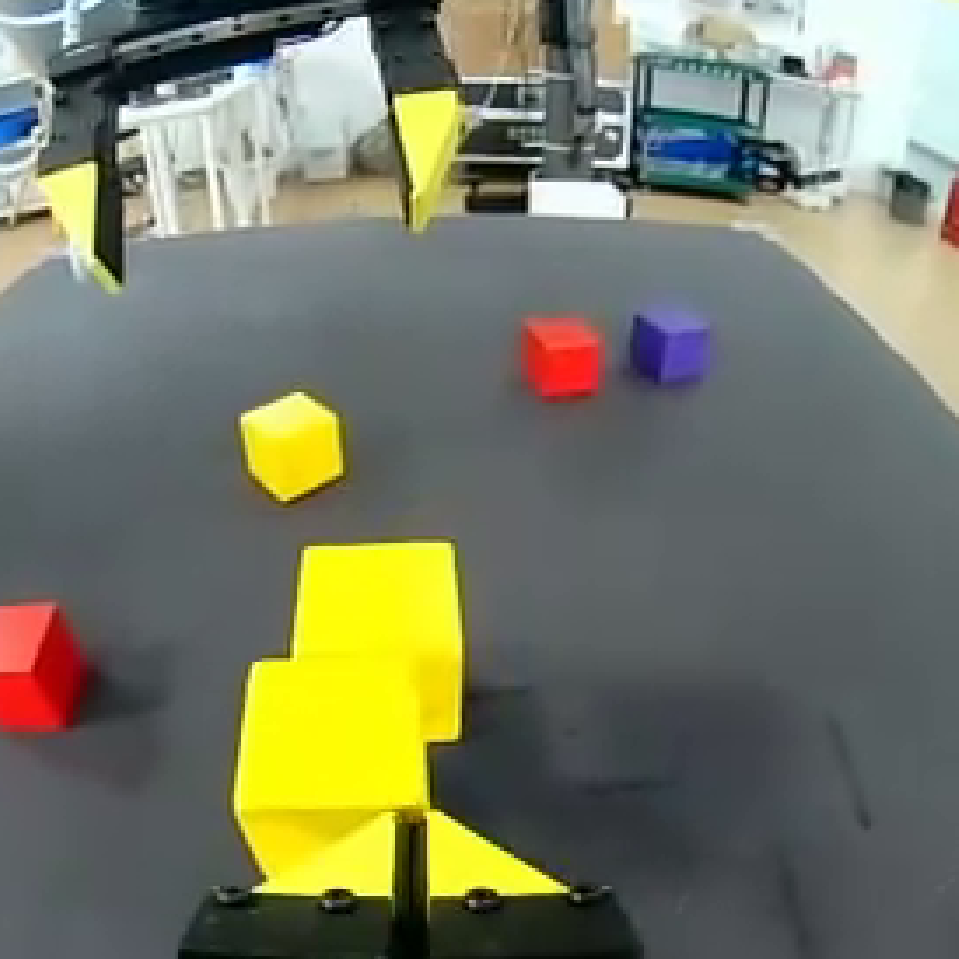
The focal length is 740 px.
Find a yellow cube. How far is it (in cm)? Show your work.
Position in the image: (372, 596)
Opposite edges: (292, 642), (463, 642)
Span in pixels = 463 - 292 = 171 px
Actual span ≈ 3.1 cm
Depth = focal length × actual span / span in pixels = 740 × 3.1 / 171 = 13.4 cm
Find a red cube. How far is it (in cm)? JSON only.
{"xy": [22, 666], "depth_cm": 19.9}
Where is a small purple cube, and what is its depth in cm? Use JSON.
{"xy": [670, 334], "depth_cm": 35.5}
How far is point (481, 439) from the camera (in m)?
0.335
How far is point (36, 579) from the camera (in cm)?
27.2
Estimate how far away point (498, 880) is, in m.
0.082
